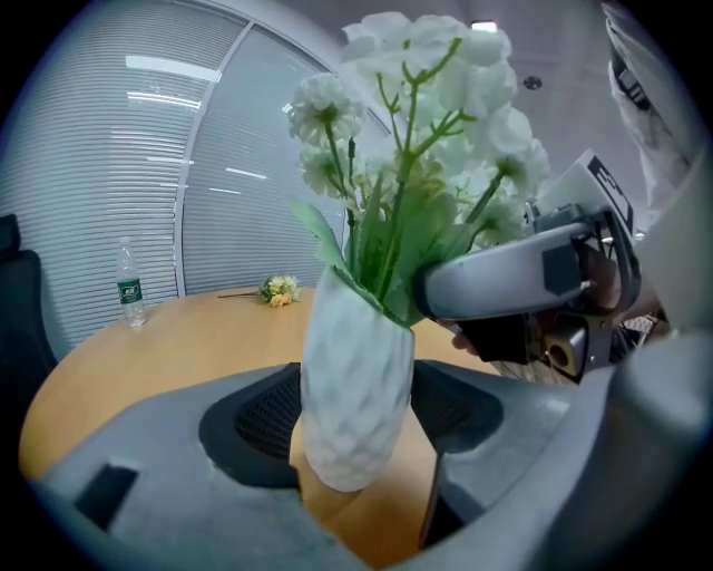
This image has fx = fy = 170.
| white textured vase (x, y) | <357, 392> |
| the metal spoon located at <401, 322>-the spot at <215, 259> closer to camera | No metal spoon in view |
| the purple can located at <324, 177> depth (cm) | Not visible |
